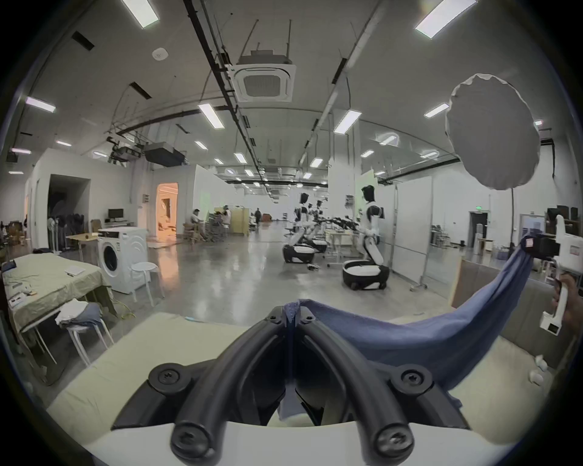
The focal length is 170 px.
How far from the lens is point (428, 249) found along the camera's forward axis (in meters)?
2.126

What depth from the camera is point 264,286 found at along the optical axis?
101.42 inches

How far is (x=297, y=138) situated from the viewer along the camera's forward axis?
293.70 inches

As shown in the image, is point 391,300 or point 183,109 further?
point 183,109

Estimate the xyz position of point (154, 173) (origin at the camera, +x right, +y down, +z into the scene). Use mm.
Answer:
(-6137, -2693, 5804)

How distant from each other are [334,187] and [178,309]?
19.307 ft

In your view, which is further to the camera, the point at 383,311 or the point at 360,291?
the point at 360,291

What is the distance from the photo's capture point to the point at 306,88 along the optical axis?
4334mm

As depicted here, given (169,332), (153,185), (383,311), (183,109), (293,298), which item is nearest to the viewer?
(169,332)

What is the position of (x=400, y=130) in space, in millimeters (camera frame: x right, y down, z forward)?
(5032, -4831, 6023)

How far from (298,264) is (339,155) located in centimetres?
450.3

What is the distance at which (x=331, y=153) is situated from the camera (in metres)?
6.044

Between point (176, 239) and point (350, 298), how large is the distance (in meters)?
6.615

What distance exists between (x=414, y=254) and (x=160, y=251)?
610.3 centimetres

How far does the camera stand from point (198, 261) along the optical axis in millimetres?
3597

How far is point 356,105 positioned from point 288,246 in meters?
5.753

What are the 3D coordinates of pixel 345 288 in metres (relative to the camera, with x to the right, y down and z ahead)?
(0.815, 0.844, 2.469)

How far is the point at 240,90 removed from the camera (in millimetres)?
2281

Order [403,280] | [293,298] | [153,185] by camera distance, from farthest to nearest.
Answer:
1. [153,185]
2. [403,280]
3. [293,298]

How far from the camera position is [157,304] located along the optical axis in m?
1.562

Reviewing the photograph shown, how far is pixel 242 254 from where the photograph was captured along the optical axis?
4640 millimetres

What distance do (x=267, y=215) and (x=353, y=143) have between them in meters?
4.906
